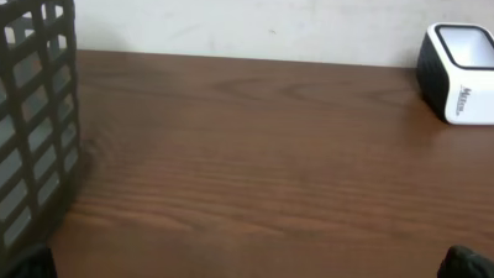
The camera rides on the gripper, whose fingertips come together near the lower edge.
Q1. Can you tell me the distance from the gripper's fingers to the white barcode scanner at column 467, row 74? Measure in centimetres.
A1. 43.0 cm

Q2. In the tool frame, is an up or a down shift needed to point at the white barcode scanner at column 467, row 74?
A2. down

